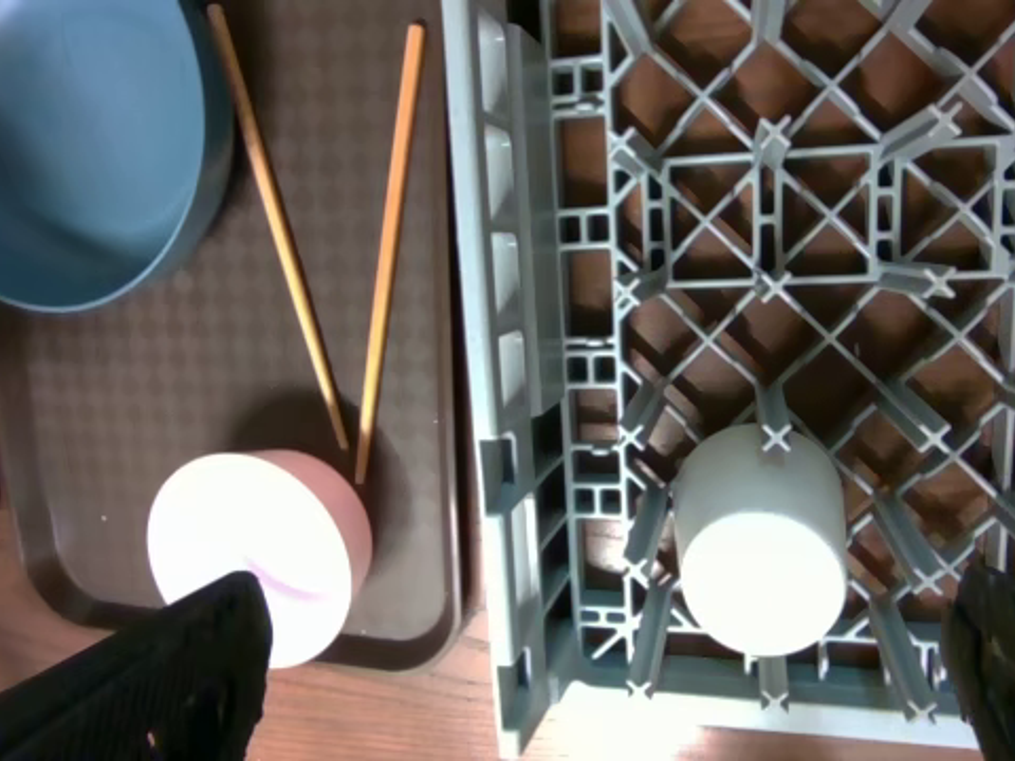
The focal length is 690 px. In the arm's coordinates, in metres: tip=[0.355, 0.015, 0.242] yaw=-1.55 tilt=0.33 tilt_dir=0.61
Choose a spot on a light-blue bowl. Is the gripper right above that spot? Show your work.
Light-blue bowl: pixel (79, 98)
Where the gripper would land: (695, 371)
Gap right in the image ≈ -0.342 m
Gap up in the image ≈ 0.142 m
Image right, in the arm's axes = (cos(yaw), sin(yaw)) = (cos(-1.55), sin(-1.55)) = (0.021, -1.000)
Image up, in the arm's axes = (-sin(yaw), cos(yaw)) = (1.000, 0.021)
Move = gap right × image right + gap up × image up = -0.342 × (0.021, -1.000) + 0.142 × (1.000, 0.021) = (0.135, 0.345) m
Target = tip + move = (0.355, 0.015) + (0.135, 0.345) = (0.490, 0.360) m
Length of the move = √(0.135² + 0.345²) = 0.370 m
Lined up (within 0.02 m)? 0.370 ≥ 0.02, so no
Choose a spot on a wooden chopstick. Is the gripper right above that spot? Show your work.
Wooden chopstick: pixel (413, 66)
Where the gripper would land: (695, 371)
Gap right in the image ≈ -0.141 m
Gap up in the image ≈ 0.147 m
Image right, in the arm's axes = (cos(yaw), sin(yaw)) = (cos(-1.55), sin(-1.55)) = (0.021, -1.000)
Image up, in the arm's axes = (-sin(yaw), cos(yaw)) = (1.000, 0.021)
Move = gap right × image right + gap up × image up = -0.141 × (0.021, -1.000) + 0.147 × (1.000, 0.021) = (0.144, 0.144) m
Target = tip + move = (0.355, 0.015) + (0.144, 0.144) = (0.499, 0.159) m
Length of the move = √(0.144² + 0.144²) = 0.204 m
Lined up (within 0.02 m)? 0.204 ≥ 0.02, so no
